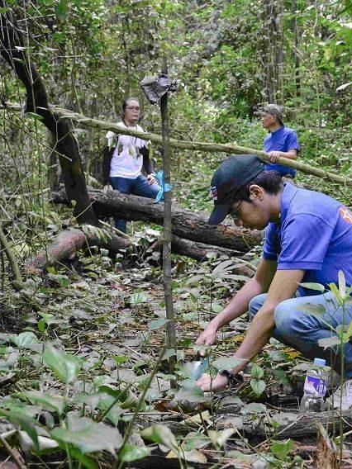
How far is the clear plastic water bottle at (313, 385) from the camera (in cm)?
277.9
